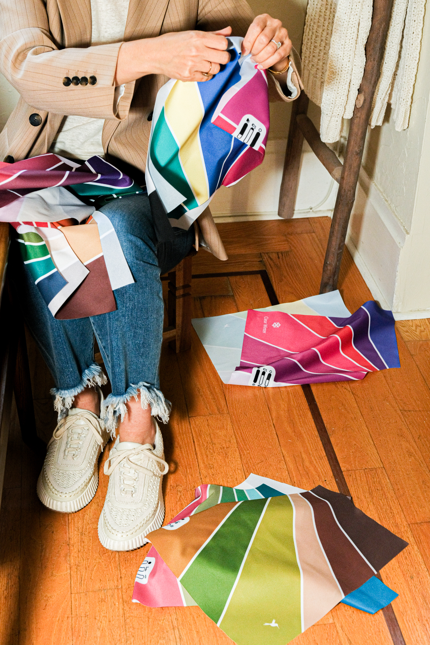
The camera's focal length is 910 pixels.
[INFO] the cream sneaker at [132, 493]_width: 0.10 metres
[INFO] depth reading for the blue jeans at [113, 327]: 1.47 metres
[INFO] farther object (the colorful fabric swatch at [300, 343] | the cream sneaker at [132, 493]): The colorful fabric swatch
